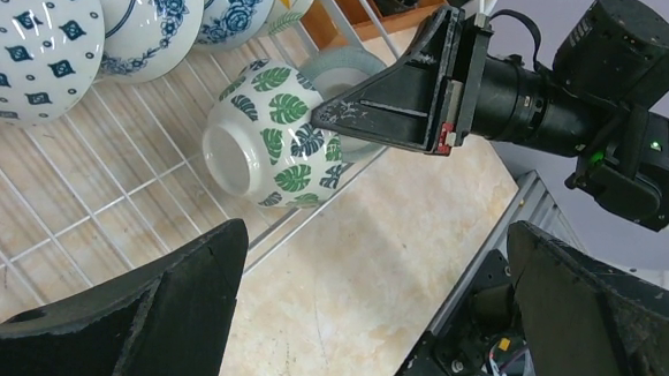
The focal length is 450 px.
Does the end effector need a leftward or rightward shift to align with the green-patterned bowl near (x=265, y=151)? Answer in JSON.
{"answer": "left"}
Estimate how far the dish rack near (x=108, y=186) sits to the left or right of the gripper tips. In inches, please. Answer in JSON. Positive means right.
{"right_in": -8.4}
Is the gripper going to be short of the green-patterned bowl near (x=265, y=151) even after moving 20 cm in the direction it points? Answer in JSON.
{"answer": false}
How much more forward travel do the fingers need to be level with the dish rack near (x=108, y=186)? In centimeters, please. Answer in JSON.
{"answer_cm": 13.9}
